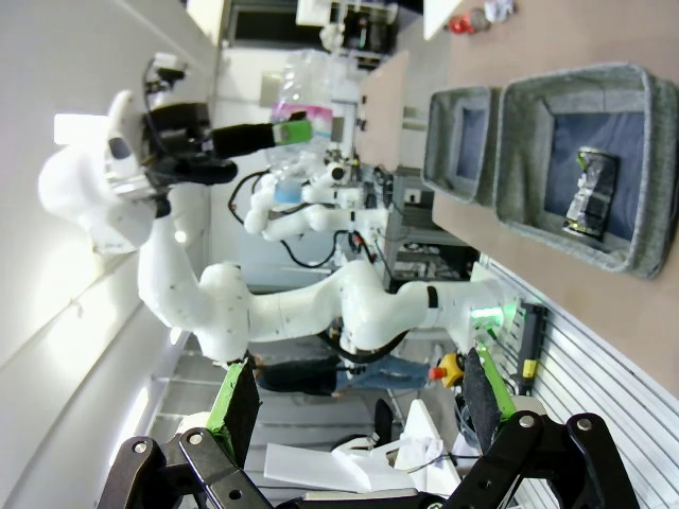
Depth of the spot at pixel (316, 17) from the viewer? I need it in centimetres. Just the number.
396.3
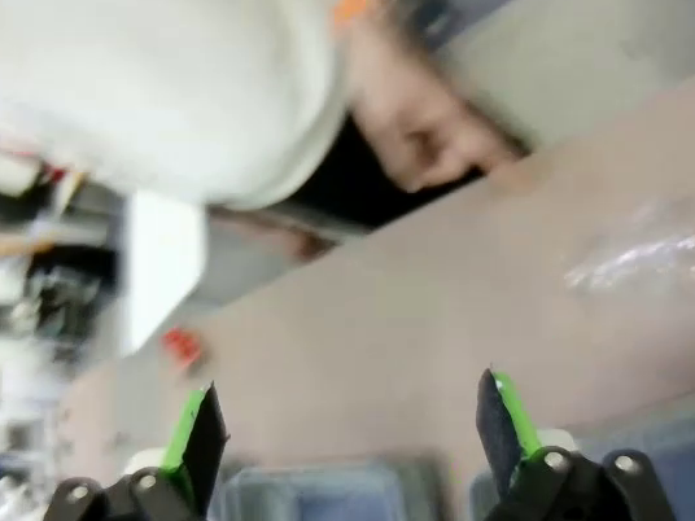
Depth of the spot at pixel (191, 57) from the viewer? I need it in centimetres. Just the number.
45.4
